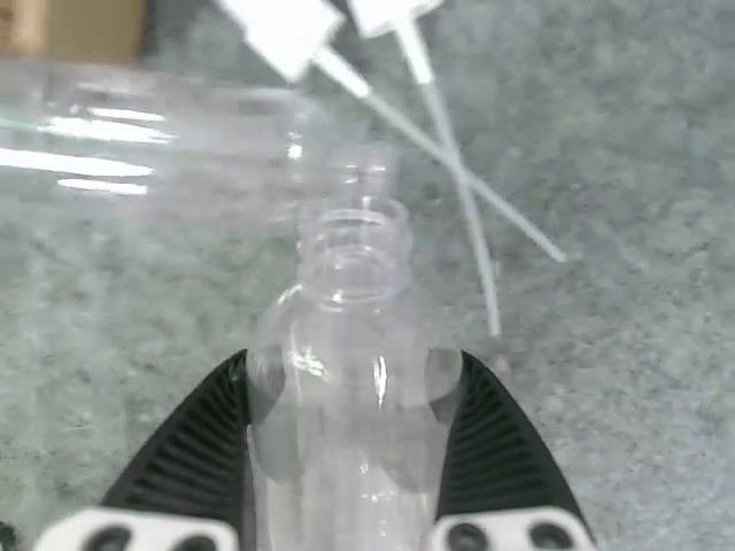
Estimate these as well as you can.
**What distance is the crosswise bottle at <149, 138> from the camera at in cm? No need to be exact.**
17 cm

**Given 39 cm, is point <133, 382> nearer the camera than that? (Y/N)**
Y

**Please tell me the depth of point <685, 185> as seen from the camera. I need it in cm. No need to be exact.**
17 cm

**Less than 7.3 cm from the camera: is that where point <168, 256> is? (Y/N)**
N

